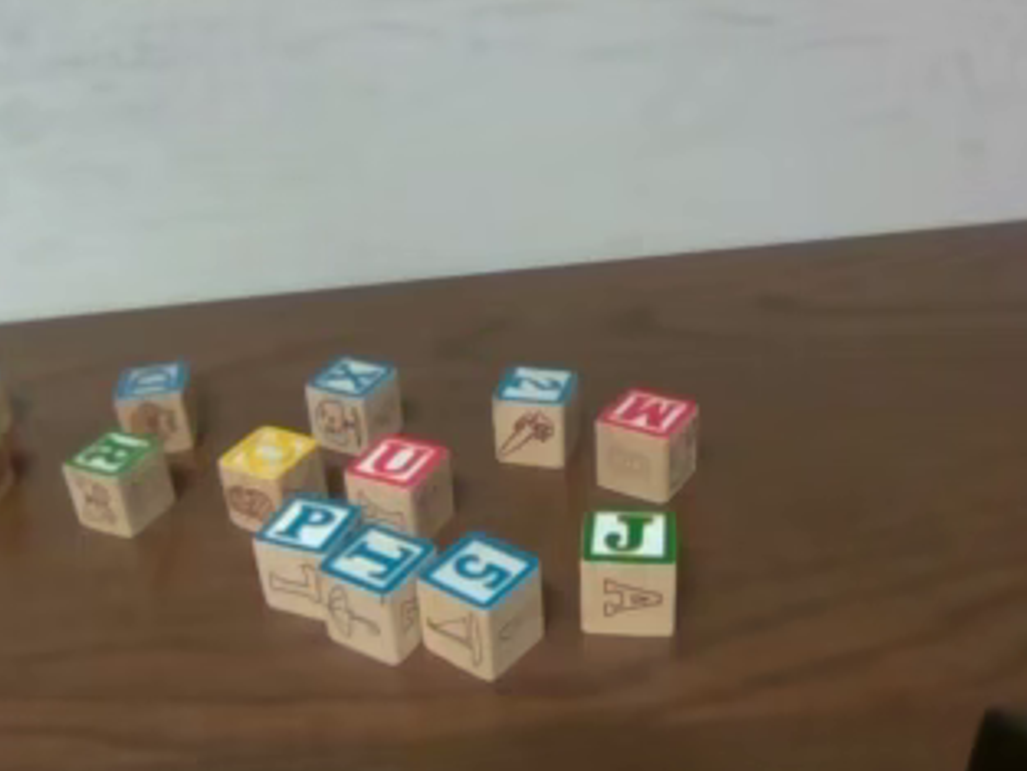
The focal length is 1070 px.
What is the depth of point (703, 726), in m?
0.314
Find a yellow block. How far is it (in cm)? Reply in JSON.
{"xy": [270, 447], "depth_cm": 41.9}
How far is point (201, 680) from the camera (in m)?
0.356
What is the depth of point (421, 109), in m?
0.573
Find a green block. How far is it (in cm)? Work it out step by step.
Pixel: (628, 539)
Endpoints: (585, 538), (674, 538)
Span in pixels = 674 − 585 = 89 px
Real span ≈ 2.8 cm
Distance = focal length × real span / span in pixels = 1070 × 2.8 / 89 = 33.7 cm
